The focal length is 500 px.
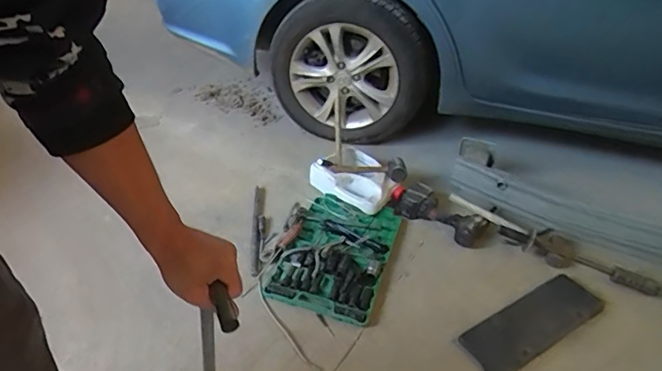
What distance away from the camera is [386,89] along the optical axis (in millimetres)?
1813

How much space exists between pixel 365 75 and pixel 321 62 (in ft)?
0.546

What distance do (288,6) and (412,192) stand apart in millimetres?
792

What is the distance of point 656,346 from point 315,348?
859 mm

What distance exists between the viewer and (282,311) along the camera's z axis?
51.68 inches

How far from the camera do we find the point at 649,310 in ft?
4.424

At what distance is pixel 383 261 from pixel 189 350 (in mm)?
601

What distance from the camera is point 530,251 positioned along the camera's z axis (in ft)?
4.923

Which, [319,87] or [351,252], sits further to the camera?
[319,87]

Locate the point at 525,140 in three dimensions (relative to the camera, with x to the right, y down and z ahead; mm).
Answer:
(691, -159, 1820)

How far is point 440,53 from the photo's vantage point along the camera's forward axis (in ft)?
5.610

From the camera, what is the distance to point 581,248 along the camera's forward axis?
150.5cm

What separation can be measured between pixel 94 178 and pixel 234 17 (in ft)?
4.865

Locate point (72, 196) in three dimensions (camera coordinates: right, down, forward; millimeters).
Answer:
(-759, 31, 1427)

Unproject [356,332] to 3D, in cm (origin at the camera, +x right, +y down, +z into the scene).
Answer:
(6.7, 38.5, 129.2)

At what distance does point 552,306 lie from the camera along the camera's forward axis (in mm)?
1324

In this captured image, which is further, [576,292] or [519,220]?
[519,220]

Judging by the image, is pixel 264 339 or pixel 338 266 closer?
pixel 264 339

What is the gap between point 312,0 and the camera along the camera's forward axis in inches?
69.87

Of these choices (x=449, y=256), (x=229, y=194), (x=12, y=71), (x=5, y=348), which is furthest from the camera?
(x=229, y=194)

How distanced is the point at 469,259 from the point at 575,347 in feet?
1.188

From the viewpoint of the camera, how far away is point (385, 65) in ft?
5.749

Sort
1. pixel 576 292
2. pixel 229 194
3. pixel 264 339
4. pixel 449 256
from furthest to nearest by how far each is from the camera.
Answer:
pixel 229 194 → pixel 449 256 → pixel 576 292 → pixel 264 339
